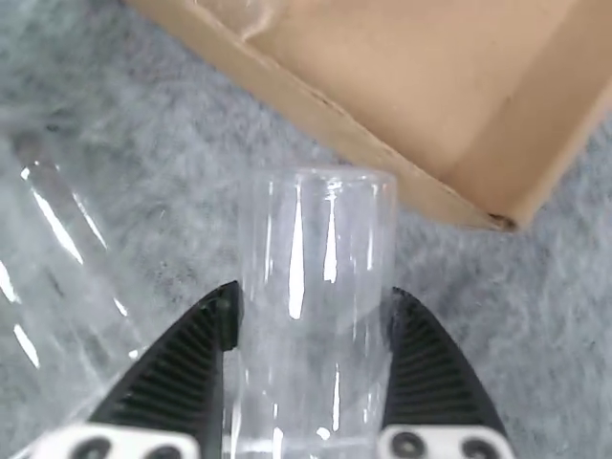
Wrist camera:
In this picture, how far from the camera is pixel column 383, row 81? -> about 15.5 cm
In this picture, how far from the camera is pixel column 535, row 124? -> about 12.6 cm
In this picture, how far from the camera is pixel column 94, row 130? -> about 14.5 cm
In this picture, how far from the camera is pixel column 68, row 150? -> about 14.5 cm
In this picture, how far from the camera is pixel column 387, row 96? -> about 15.5 cm
